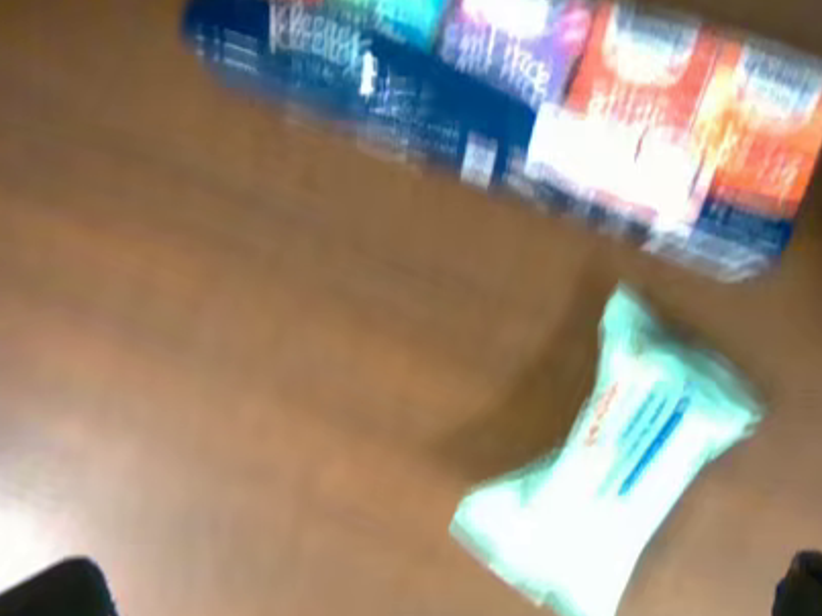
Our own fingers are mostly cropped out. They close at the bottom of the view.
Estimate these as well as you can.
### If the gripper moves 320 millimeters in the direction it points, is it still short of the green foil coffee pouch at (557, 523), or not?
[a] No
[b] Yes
a

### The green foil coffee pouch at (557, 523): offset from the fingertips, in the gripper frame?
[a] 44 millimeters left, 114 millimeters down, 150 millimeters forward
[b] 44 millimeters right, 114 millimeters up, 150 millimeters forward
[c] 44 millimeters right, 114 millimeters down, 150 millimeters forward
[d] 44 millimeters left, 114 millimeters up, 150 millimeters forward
c

